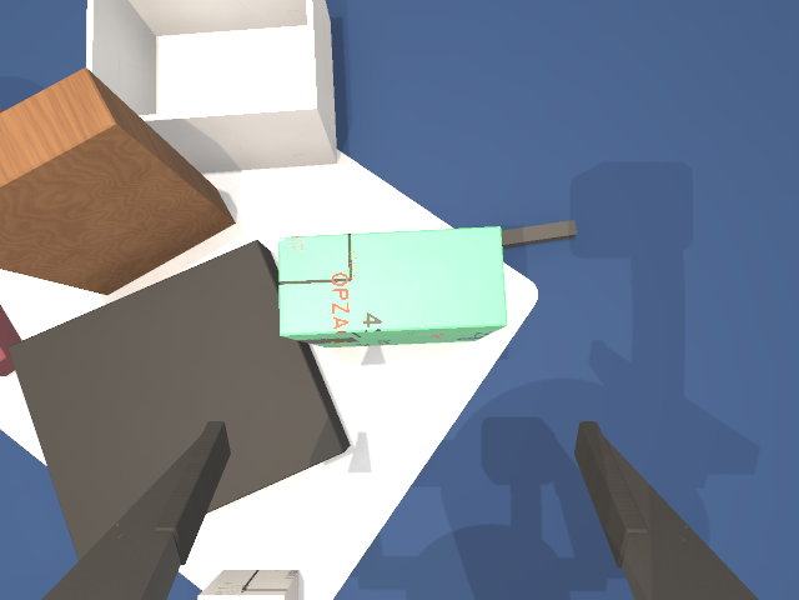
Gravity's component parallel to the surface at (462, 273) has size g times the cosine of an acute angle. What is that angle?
Approximately 90 degrees
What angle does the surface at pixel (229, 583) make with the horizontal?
Approximately 90 degrees
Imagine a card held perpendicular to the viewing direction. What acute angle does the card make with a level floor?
Approximately 8 degrees
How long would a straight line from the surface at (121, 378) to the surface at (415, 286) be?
Approximately 7.7 inches
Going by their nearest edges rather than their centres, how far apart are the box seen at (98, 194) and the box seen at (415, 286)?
Approximately 2.8 inches
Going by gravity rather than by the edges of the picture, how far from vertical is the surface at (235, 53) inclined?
Approximately 90 degrees
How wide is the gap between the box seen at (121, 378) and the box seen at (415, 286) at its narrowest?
Approximately 0.4 inches
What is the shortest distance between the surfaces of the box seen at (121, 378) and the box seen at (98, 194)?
Approximately 0.6 inches
